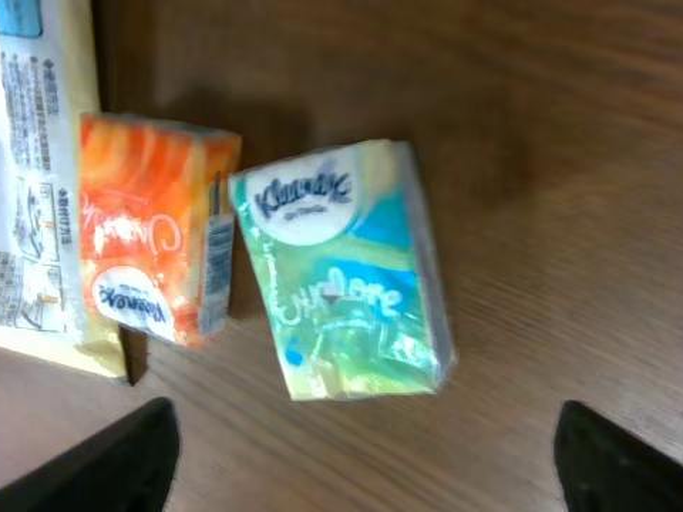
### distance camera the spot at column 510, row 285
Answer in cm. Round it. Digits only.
14

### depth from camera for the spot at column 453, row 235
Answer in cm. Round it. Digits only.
15

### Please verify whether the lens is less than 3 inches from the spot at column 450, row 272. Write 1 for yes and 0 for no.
0

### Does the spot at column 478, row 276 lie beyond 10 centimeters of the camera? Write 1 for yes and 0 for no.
1

